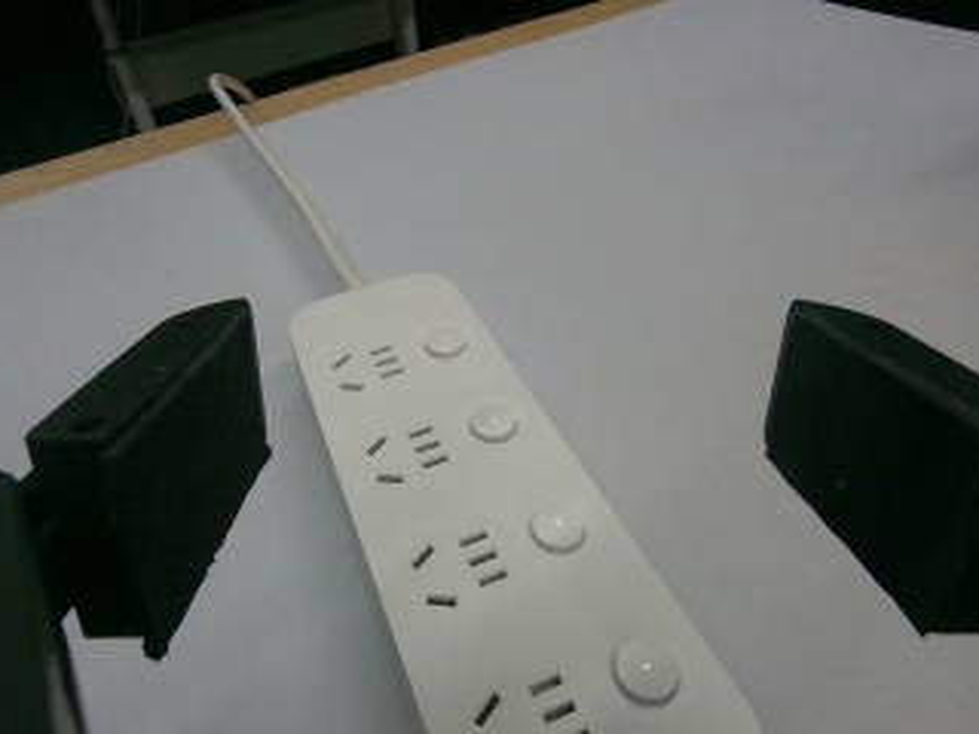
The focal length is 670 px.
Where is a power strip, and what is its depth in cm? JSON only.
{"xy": [549, 643], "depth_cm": 15.7}
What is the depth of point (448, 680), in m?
0.15
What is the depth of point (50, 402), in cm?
27.2
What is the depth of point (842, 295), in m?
0.29
